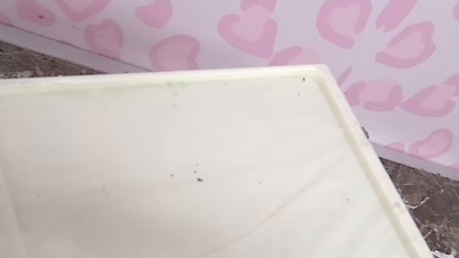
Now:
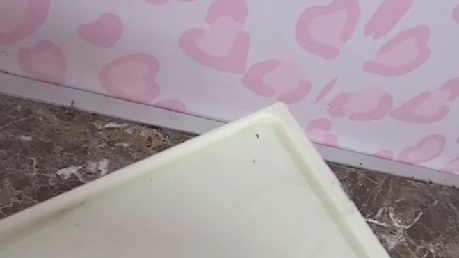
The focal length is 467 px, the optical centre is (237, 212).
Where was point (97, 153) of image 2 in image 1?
hidden
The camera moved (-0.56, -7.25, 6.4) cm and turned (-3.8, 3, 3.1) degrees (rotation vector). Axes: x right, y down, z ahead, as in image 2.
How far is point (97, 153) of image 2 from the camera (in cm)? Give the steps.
Same point in image 1: hidden, so can't triangulate
Estimated depth ≈ 39.5 cm
